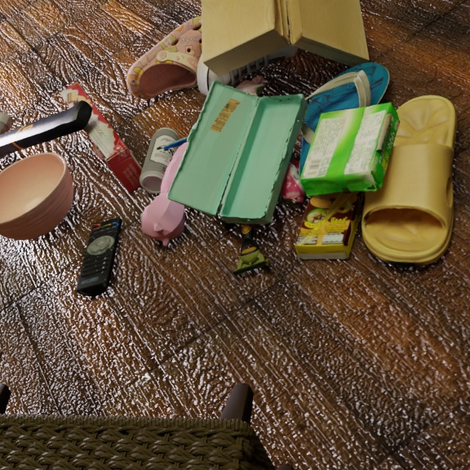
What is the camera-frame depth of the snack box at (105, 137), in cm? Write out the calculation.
Edges: (64, 87), (138, 186)
Actual size across the view ≈ 19.6 cm
Size in pixels = √((138 - 64)² + (186 - 87)²) = 124 px
Focal length ≈ 750 px
Depth = focal length · actual size / size in pixels = 750 · 19.6 / 124 = 118.5 cm
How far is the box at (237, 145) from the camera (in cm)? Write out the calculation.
Edges: (267, 96), (226, 222)
Actual size across the view ≈ 16.8 cm
Size in pixels = √((267 - 226)² + (222 - 96)²) = 133 px
Depth = focal length · actual size / size in pixels = 750 · 16.8 / 133 = 94.7 cm
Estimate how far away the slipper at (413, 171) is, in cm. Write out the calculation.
Edges: (412, 98), (406, 263)
Actual size across the view ≈ 19.0 cm
Size in pixels = √((412 - 406)² + (263 - 98)²) = 165 px
Depth = focal length · actual size / size in pixels = 750 · 19.0 / 165 = 86.4 cm
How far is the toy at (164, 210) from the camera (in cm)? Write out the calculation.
Edges: (188, 144), (143, 232)
Actual size across the view ≈ 13.1 cm
Size in pixels = √((188 - 143)² + (232 - 144)²) = 99 px
Depth = focal length · actual size / size in pixels = 750 · 13.1 / 99 = 99.2 cm
